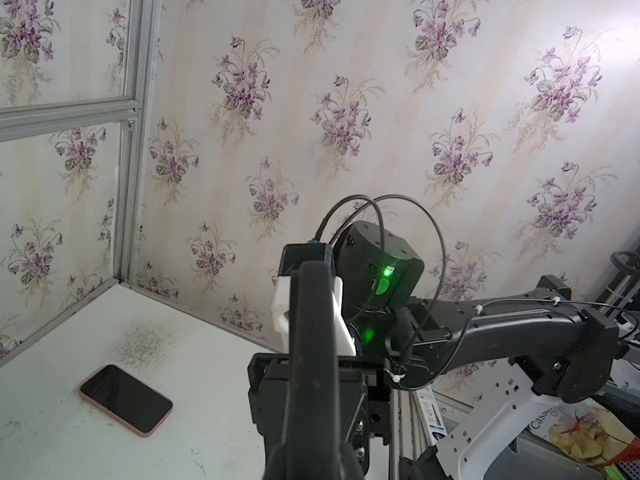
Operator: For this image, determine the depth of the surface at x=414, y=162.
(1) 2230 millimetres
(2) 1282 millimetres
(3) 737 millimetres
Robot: (3)
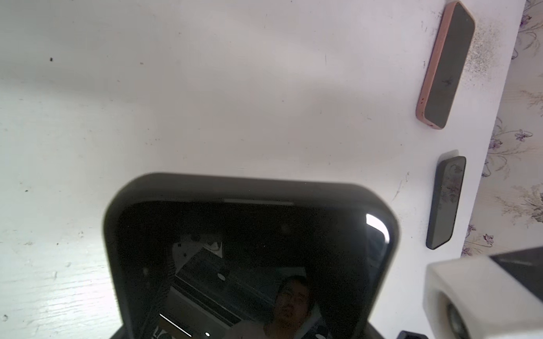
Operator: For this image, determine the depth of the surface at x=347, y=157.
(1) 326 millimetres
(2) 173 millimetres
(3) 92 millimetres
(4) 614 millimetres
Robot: (1)
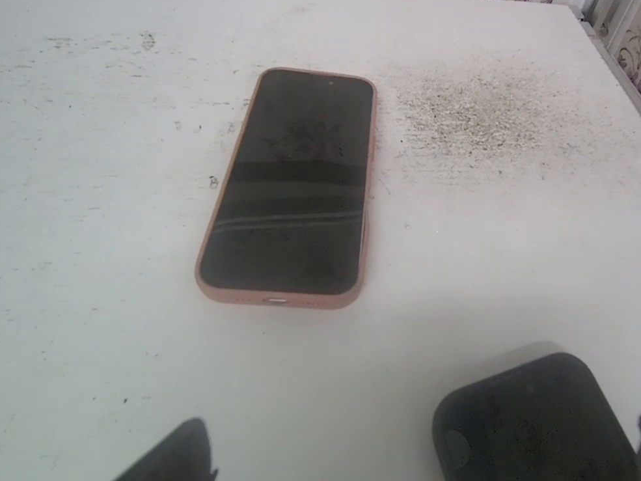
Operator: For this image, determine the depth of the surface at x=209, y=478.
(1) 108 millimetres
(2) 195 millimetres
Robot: (1)
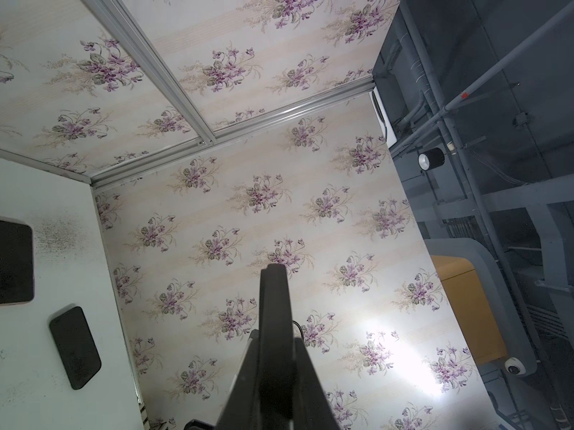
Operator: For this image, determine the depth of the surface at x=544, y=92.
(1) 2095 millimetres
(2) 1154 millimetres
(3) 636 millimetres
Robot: (1)
